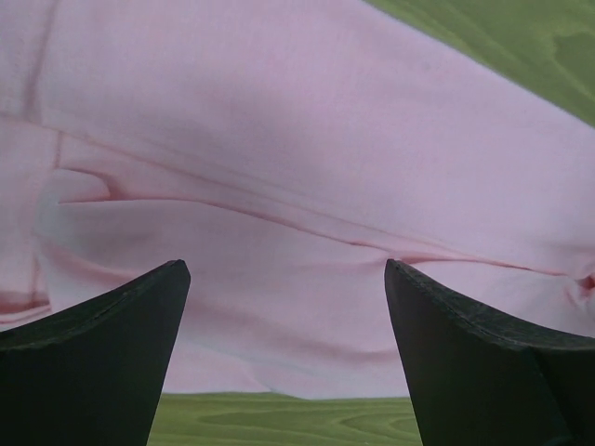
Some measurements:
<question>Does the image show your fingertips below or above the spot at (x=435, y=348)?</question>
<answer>The fingertips appear above the spot at (x=435, y=348) in the image.</answer>
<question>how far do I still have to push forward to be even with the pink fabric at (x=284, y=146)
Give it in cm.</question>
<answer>6.6 centimeters from the fingertips.</answer>
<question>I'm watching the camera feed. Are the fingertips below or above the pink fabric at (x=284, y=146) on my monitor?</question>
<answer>In the picture, the fingertips are below the pink fabric at (x=284, y=146).</answer>
